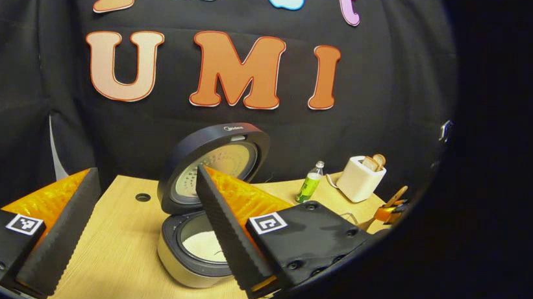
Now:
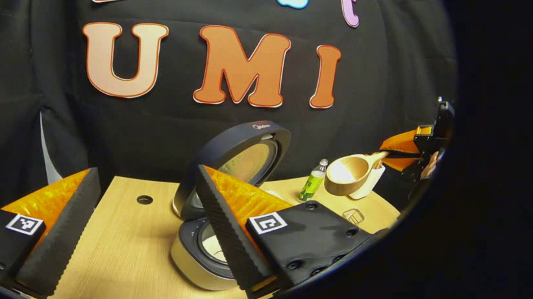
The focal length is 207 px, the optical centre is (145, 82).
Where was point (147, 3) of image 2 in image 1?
[144, 12]
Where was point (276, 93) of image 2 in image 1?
[272, 95]
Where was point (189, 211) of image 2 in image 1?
[171, 206]
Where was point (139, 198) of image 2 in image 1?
[137, 196]
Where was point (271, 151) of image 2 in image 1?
[251, 152]
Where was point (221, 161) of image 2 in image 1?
[186, 160]
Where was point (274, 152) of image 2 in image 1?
[254, 153]
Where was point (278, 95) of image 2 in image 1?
[274, 97]
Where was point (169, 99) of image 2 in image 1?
[167, 102]
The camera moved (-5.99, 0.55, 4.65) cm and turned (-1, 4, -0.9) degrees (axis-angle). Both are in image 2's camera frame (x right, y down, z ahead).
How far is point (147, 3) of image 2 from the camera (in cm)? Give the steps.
In image 1: (144, 12)
Lens distortion: too large to triangulate
Depth ≈ 71.4 cm
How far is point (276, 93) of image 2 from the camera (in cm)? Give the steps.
In image 1: (272, 95)
Lens distortion: too large to triangulate
Depth ≈ 67.7 cm
